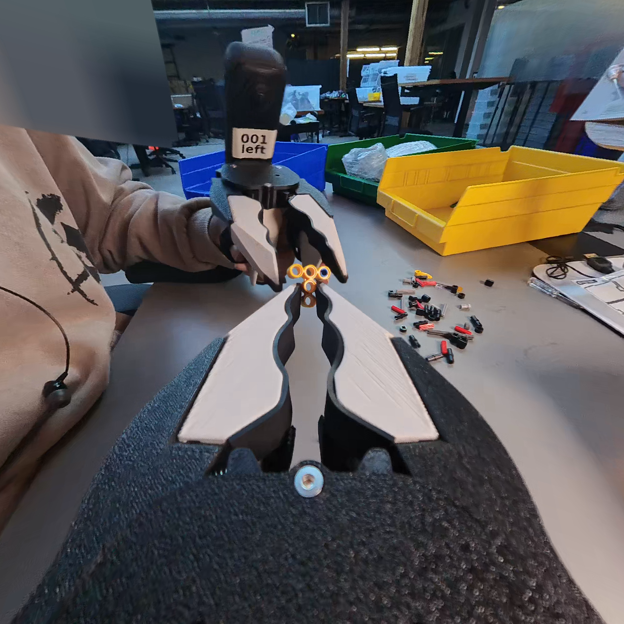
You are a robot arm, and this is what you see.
Which of pixel (30, 534) and pixel (62, 203) is the camera farther from?
[a] pixel (62, 203)
[b] pixel (30, 534)
[a] pixel (62, 203)
What's the range from the camera to pixel (162, 318)?
[a] 0.152 m
[b] 0.309 m
[c] 0.628 m
[d] 0.075 m
[b] 0.309 m
Tell me how far into the scene pixel (509, 221) sits, measured from the camera.
[a] 0.380 m
[b] 0.580 m
[a] 0.380 m
Estimate how far from the lens pixel (357, 336) is.
[a] 0.460 m
[b] 0.096 m
[c] 0.273 m
[d] 0.162 m
[b] 0.096 m
Next, the distance between pixel (30, 534) and pixel (357, 336).
[a] 0.144 m
[b] 0.229 m
[c] 0.366 m
[d] 0.585 m
[b] 0.229 m
Which is the closer of the two, pixel (619, 545) or pixel (134, 279)?
[a] pixel (619, 545)
[b] pixel (134, 279)
[a] pixel (619, 545)
